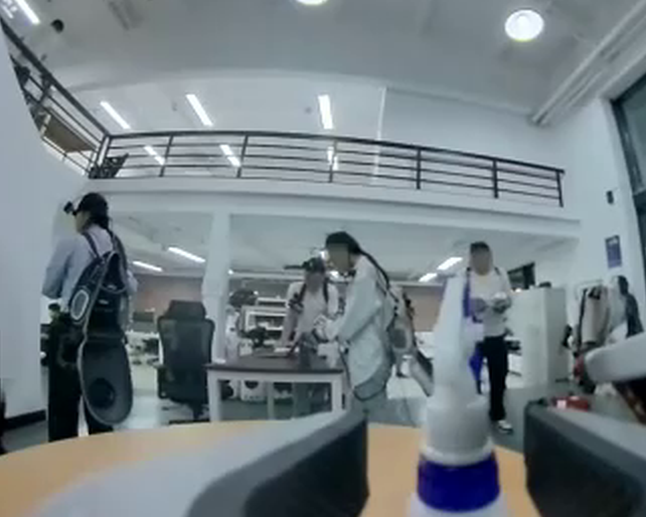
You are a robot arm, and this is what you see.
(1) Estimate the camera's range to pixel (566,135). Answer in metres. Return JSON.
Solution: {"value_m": 2.59}
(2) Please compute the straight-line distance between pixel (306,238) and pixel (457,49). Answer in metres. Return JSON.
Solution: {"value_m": 2.53}
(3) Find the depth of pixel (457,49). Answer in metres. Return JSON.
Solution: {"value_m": 2.61}
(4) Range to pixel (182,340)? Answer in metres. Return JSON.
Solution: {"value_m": 2.03}
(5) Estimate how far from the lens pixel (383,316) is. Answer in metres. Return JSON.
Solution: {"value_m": 1.44}
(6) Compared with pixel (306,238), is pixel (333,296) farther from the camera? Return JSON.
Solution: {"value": false}
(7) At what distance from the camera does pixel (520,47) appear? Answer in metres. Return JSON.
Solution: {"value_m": 2.34}
